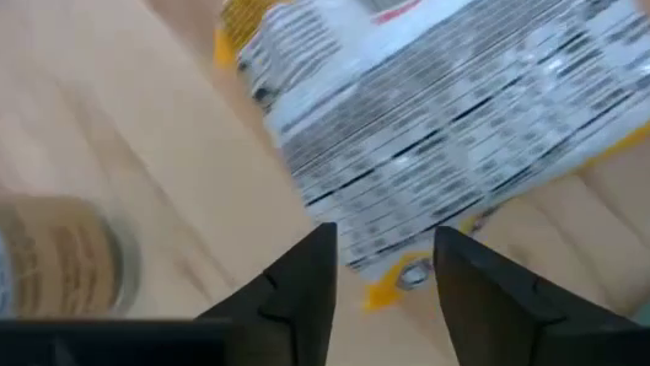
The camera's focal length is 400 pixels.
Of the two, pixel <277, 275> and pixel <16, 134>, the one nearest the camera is pixel <277, 275>.
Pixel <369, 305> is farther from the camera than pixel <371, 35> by 3.8 cm.
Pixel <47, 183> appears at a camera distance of 17.6 cm.
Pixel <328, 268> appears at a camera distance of 8.6 cm.
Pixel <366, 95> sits 10.6 cm from the camera.
